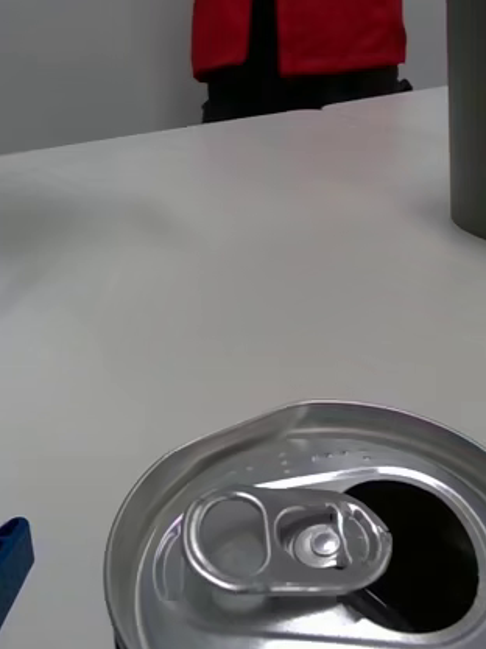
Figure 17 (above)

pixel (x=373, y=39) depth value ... 102.9 cm
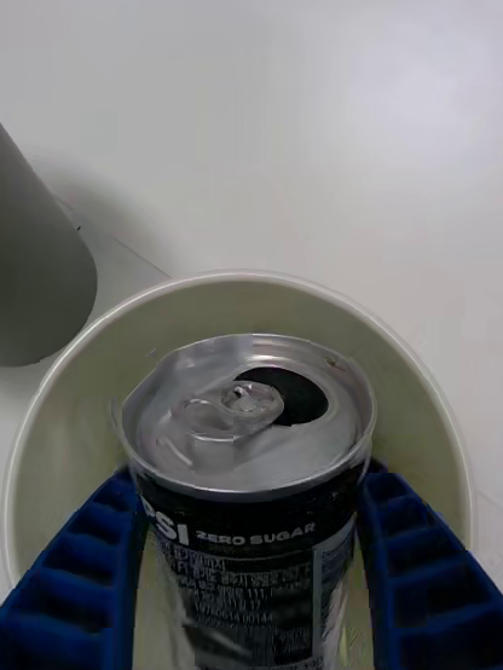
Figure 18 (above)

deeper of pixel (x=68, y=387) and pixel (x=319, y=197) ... pixel (x=319, y=197)
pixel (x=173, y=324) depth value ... 26.6 cm
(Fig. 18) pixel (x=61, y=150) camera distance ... 50.6 cm
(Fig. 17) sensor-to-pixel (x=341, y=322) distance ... 33.8 cm
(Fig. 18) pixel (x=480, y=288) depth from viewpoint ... 45.3 cm
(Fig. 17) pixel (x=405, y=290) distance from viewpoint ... 37.0 cm
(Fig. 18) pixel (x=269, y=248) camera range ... 47.4 cm
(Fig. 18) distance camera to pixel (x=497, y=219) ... 46.4 cm
